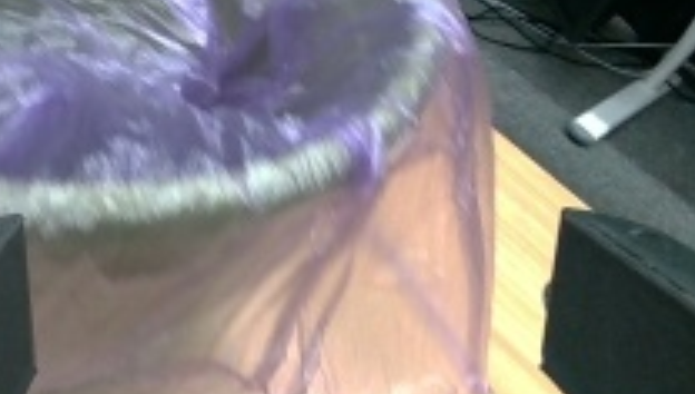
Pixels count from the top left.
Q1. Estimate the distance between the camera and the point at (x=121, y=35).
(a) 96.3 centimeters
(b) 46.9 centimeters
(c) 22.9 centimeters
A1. c

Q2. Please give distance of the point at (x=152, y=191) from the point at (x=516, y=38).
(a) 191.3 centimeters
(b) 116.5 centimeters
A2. a

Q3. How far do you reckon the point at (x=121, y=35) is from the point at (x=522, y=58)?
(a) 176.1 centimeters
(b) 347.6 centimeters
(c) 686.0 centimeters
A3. a

